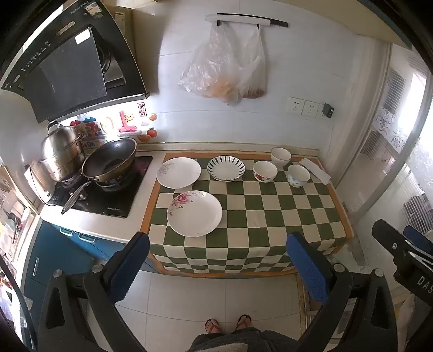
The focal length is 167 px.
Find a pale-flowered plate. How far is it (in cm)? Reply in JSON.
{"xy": [179, 173], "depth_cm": 79.6}
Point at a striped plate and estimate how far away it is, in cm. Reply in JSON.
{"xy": [226, 168], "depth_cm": 82.5}
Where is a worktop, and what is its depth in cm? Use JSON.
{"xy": [311, 217], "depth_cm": 62.5}
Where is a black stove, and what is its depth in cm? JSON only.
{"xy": [108, 197], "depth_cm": 67.2}
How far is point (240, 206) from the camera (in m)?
0.667
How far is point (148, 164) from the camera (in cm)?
83.8
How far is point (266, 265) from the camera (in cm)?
67.1
